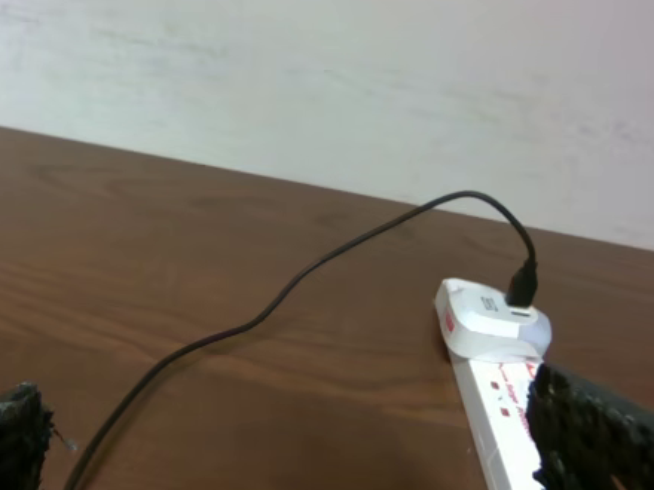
<question>Report the depth value at the spot at (69, 205).</question>
<answer>about 460 millimetres</answer>
<question>How far from the camera would you say the spot at (455, 306) is?</question>
<answer>about 357 millimetres</answer>
<question>Tell me the distance from the camera to the spot at (412, 219).</question>
<answer>about 597 millimetres</answer>
